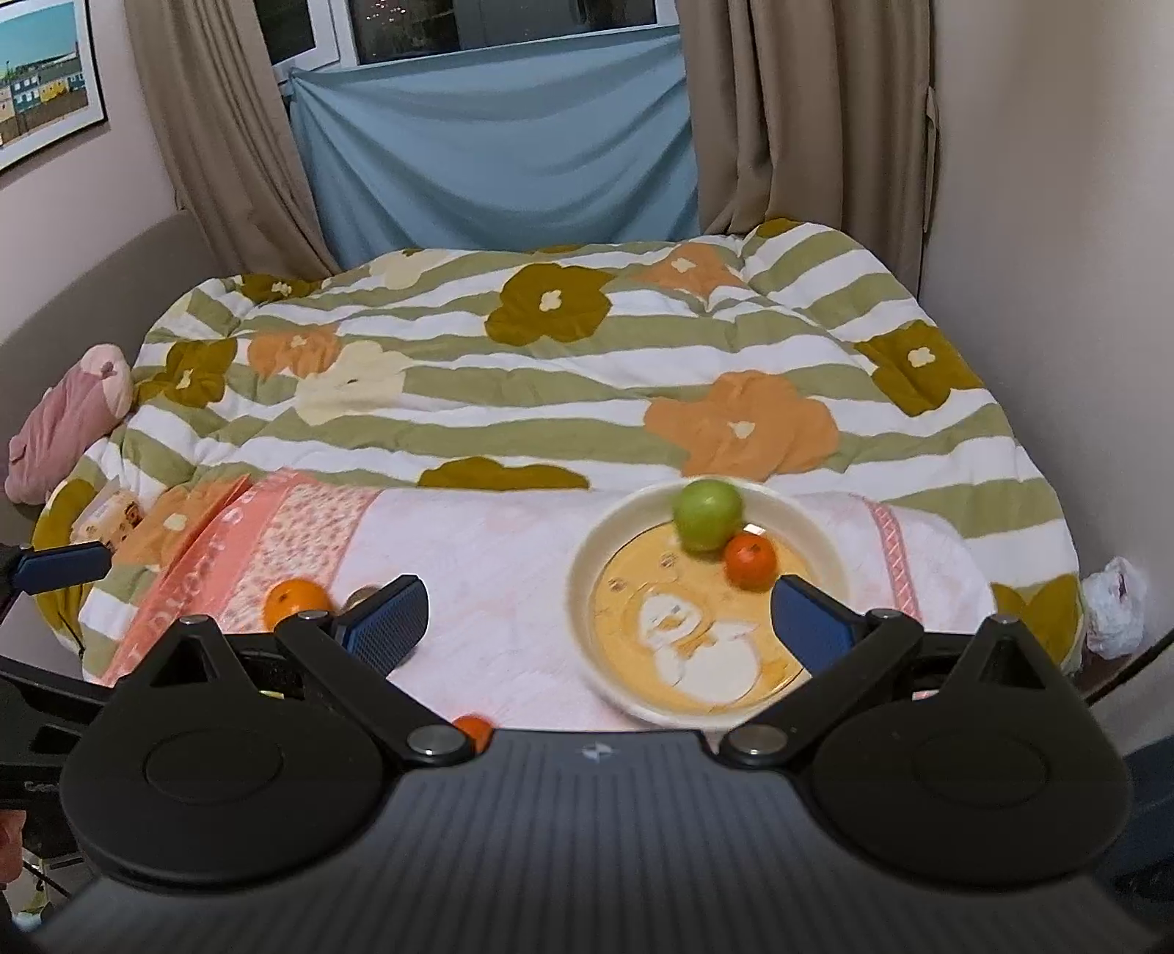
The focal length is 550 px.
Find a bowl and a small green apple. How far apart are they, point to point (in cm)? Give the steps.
Bowl: at (642, 511), depth ~ 41.6 cm
Small green apple: at (706, 511), depth ~ 37.8 cm
Offset in the image plane ~ 4.2 cm
Depth offset = 41.6 - 37.8 = 3.8 cm
Total distance = sqrt(offset in the image plane**2 + depth offset**2) = sqrt(4.2**2 + 3.8**2) = 5.7 cm
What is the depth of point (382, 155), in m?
1.358
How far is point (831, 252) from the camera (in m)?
1.012
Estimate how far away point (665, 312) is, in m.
0.925
